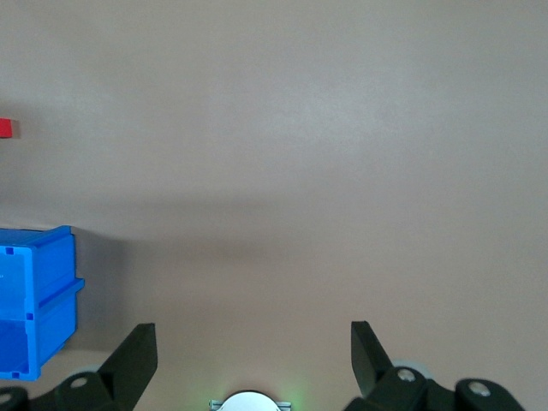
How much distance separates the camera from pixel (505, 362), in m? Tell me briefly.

Pixel (505, 362) is at a depth of 0.732 metres.

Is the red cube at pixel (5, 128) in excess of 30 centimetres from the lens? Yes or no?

yes

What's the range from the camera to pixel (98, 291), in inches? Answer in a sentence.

In this image, the depth of pixel (98, 291) is roughly 28.5 inches.

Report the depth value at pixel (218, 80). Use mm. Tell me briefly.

The camera sees pixel (218, 80) at a depth of 643 millimetres.

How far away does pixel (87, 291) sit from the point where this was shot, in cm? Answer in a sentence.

Relative to the camera, pixel (87, 291) sits at a depth of 72.3 centimetres.

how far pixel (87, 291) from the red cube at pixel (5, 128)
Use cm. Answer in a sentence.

The vector from pixel (87, 291) to the red cube at pixel (5, 128) has a length of 37.1 centimetres.

